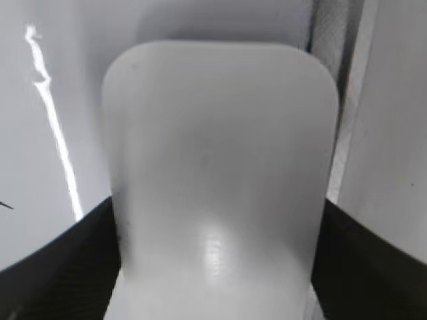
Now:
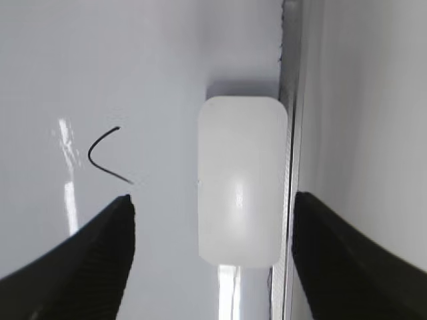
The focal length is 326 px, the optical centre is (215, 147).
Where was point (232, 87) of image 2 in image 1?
[198, 19]
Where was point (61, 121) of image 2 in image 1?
out of view
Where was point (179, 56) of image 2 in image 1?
out of view
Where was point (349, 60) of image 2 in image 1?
out of view
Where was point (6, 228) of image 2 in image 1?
out of view
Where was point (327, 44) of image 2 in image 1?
out of view
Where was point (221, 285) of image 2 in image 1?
out of view
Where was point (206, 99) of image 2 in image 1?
[143, 46]
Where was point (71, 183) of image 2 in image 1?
out of view
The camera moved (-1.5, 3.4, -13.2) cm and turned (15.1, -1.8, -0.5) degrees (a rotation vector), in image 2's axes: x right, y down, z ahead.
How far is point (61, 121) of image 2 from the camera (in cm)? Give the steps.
Match in image 1: out of view, so can't triangulate
Depth ≈ 28.1 cm
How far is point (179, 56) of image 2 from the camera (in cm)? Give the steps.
Match in image 1: out of view, so can't triangulate
Depth ≈ 25.3 cm
